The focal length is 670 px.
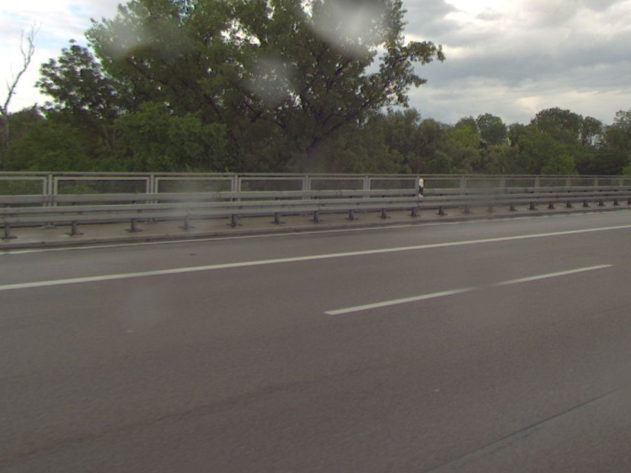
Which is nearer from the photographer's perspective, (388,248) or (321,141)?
(388,248)

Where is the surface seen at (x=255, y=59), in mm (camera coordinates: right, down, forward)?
(-2802, -7973, 31035)

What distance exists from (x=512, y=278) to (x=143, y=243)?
759 cm

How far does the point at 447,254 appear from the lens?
40.6 feet

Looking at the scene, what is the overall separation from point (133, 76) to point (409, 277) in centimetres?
3485

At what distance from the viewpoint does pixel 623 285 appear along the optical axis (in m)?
8.78

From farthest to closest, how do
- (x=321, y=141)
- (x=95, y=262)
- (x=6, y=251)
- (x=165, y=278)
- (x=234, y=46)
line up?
(x=234, y=46) → (x=321, y=141) → (x=6, y=251) → (x=95, y=262) → (x=165, y=278)

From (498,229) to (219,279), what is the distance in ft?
33.1

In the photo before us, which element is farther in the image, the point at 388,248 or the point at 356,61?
the point at 356,61

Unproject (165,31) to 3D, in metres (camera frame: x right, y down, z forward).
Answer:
(-7.54, -9.94, 33.43)

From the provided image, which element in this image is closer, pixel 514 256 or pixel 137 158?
pixel 514 256

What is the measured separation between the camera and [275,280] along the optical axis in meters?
9.36

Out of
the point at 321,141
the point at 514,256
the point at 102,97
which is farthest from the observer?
the point at 102,97

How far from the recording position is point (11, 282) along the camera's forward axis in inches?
364

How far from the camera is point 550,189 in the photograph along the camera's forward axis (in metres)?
25.9

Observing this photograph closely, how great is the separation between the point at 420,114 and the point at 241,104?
27.5 metres

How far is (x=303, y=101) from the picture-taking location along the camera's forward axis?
37368 mm

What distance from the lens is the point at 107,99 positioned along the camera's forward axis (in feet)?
149

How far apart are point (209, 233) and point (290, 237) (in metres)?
1.89

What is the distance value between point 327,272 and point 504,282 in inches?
103

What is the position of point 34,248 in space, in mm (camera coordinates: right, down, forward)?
(-5414, 199, 13326)

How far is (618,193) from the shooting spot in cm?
2899

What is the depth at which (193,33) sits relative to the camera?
35.6 m
